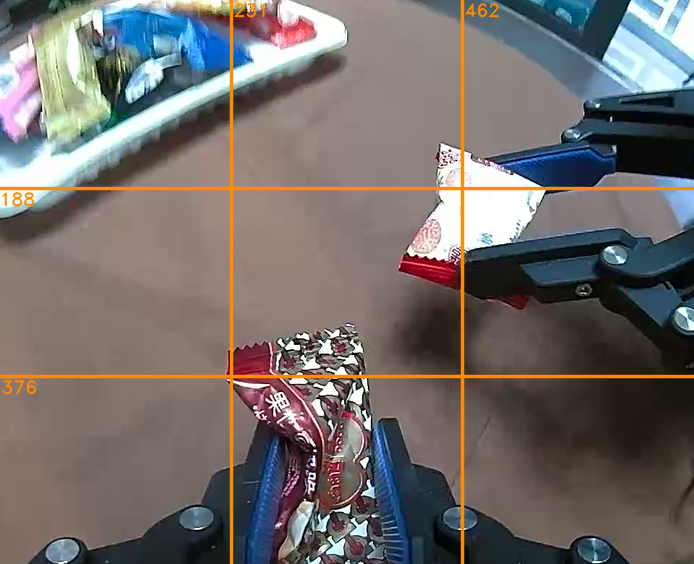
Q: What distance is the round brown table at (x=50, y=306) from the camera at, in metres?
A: 0.164 meters
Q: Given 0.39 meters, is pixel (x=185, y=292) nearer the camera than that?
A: yes
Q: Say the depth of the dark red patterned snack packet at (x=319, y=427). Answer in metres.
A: 0.100 meters
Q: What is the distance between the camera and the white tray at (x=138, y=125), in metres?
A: 0.203 meters
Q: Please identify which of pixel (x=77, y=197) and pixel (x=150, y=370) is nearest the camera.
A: pixel (x=150, y=370)
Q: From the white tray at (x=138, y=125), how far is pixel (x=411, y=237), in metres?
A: 0.149 meters
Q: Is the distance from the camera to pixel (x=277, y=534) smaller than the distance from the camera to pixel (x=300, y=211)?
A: yes
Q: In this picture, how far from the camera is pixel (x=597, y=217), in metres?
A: 0.255 meters
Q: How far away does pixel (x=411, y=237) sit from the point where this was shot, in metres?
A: 0.213 meters
